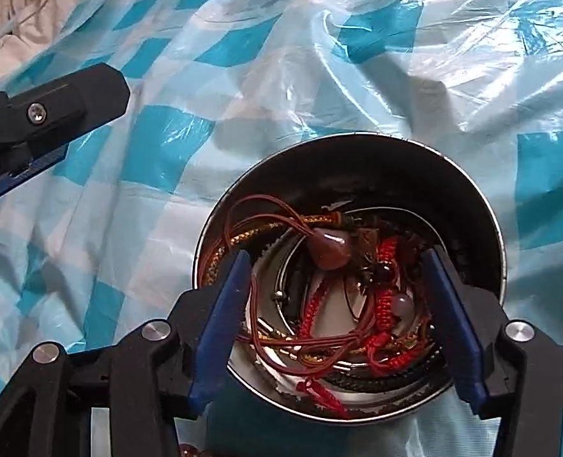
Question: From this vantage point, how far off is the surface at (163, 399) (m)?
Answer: 0.070 m

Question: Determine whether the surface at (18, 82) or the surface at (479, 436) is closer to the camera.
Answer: the surface at (479, 436)

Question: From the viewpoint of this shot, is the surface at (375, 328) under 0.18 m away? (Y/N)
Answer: Y

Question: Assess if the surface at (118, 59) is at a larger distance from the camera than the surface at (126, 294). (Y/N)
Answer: Y

